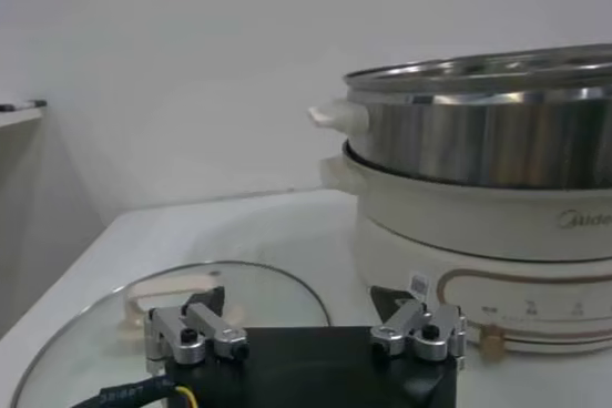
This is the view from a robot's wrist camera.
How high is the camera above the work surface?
approx. 24.6 cm
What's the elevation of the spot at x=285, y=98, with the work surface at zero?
approx. 17.3 cm
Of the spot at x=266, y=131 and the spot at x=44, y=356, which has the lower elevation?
the spot at x=44, y=356
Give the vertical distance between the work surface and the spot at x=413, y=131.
approx. 18.4 cm
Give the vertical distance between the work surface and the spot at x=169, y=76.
approx. 23.3 cm
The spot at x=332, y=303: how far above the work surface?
approx. 0.0 cm
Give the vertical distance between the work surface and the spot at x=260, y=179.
approx. 3.2 cm
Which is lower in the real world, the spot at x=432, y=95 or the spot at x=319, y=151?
the spot at x=319, y=151
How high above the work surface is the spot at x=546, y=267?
approx. 8.8 cm
